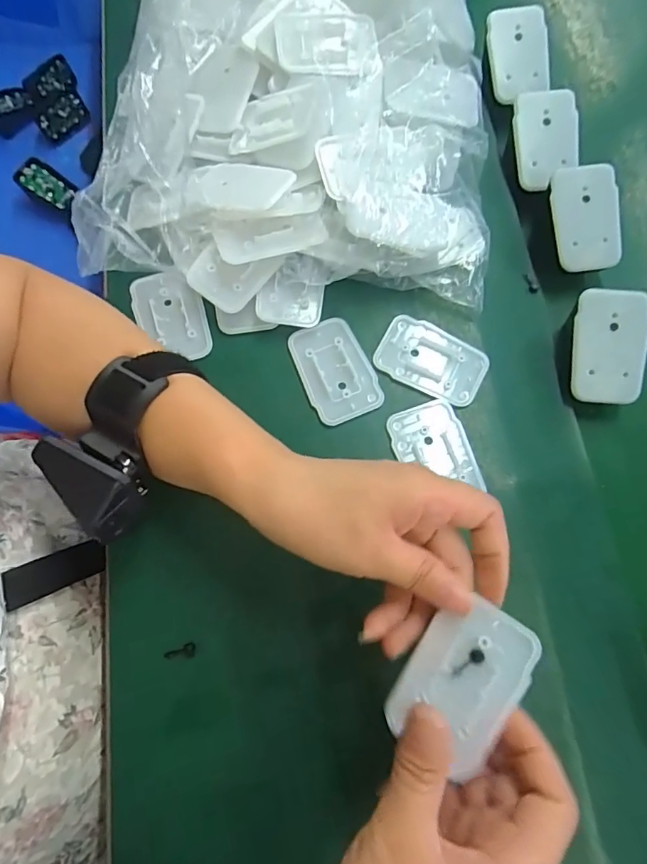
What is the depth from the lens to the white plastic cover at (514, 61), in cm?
37.1
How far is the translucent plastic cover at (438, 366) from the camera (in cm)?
32.2
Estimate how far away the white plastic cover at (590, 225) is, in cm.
32.7
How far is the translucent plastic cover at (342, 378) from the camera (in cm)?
32.0
